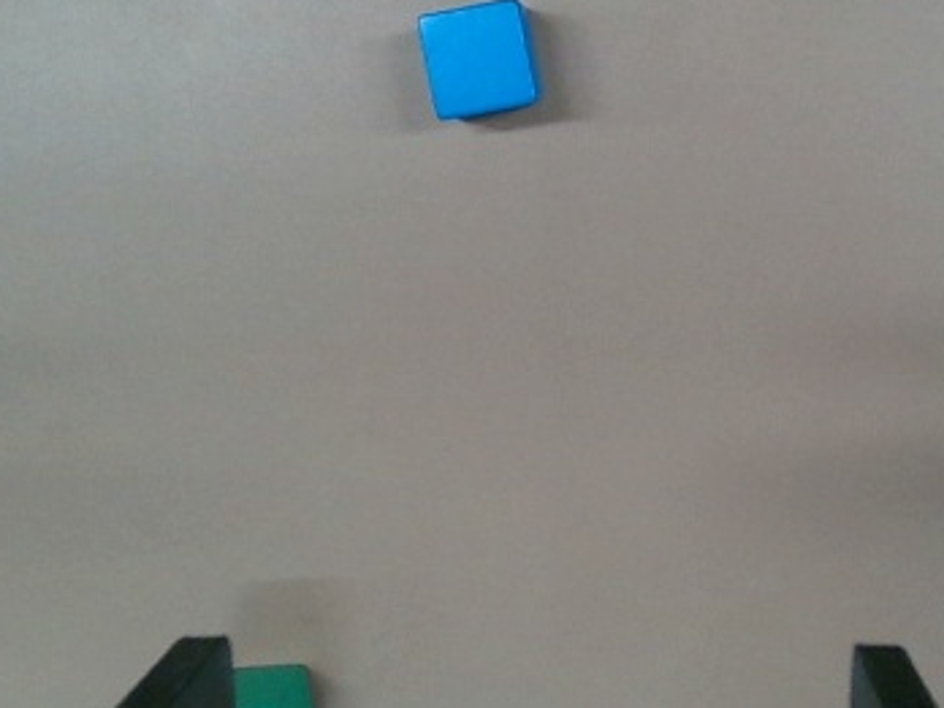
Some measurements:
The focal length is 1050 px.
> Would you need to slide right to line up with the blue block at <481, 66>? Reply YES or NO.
NO
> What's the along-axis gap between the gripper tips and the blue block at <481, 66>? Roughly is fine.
35cm
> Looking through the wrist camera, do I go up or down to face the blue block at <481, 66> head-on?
Up
